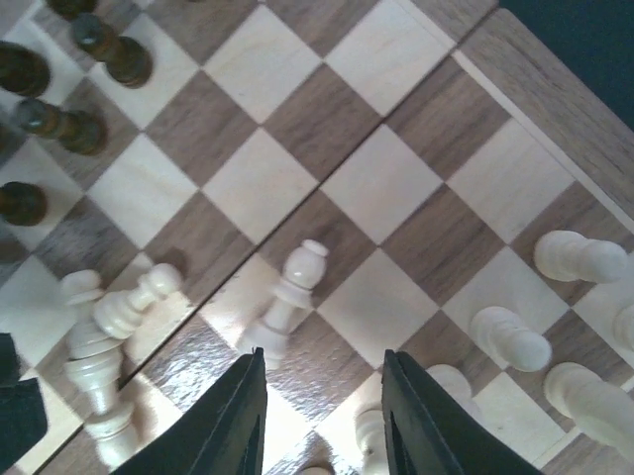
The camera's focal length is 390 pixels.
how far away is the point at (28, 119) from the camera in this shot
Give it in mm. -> 112
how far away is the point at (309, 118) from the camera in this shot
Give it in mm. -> 132
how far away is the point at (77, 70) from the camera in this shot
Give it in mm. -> 139
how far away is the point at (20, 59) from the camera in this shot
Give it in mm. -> 129
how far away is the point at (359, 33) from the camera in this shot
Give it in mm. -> 130
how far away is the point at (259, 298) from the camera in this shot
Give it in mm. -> 135
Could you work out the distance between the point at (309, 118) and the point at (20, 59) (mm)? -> 99
